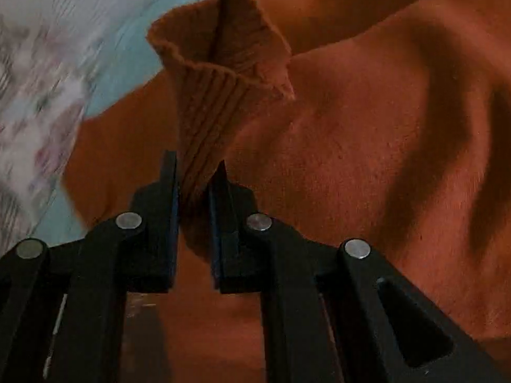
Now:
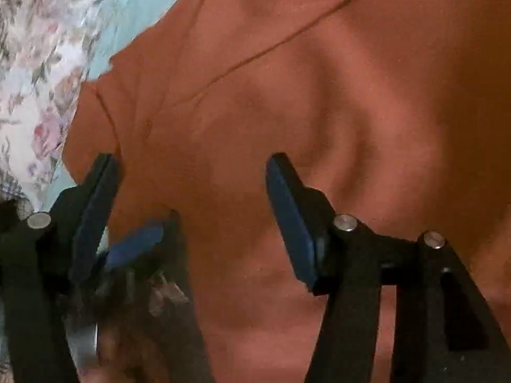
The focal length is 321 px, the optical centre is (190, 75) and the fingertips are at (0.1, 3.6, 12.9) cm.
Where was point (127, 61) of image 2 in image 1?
[123, 101]
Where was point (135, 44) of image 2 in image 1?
[131, 86]
